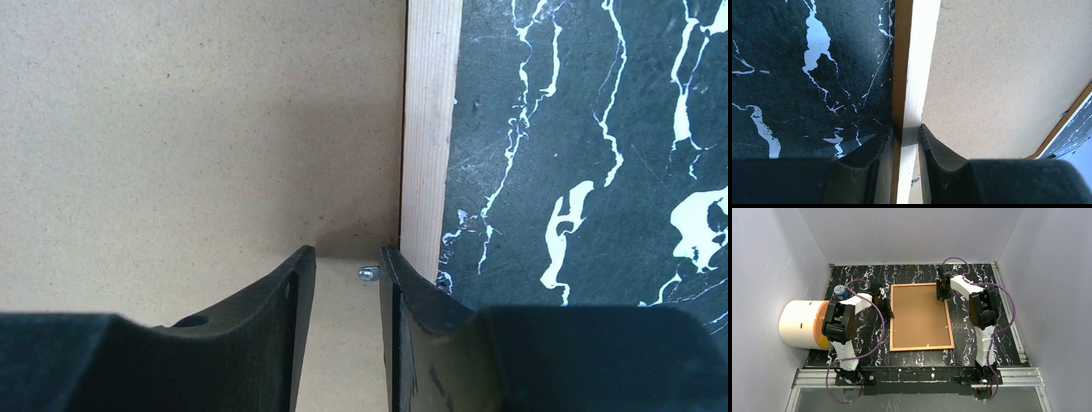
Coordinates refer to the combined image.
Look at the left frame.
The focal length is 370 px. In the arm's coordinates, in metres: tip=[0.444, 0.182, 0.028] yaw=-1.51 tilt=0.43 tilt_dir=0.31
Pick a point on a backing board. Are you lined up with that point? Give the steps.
Backing board: at (198, 130)
Going straight down, the gripper lands at: (346, 247)
Gap right in the picture ≈ -0.053 m
Gap up in the picture ≈ 0.048 m
Picture right, in the arm's axes = (cos(yaw), sin(yaw)) = (cos(-1.51), sin(-1.51)) = (0.061, -0.998)
Picture up, in the arm's axes = (-sin(yaw), cos(yaw)) = (0.998, 0.061)
Move = gap right × picture right + gap up × picture up = -0.053 × (0.061, -0.998) + 0.048 × (0.998, 0.061) = (0.045, 0.056) m
Goal = tip + move = (0.444, 0.182) + (0.045, 0.056) = (0.489, 0.238) m
Distance to move = √(0.045² + 0.056²) = 0.072 m
Lined up (within 0.02 m)? 0.072 ≥ 0.02, so no
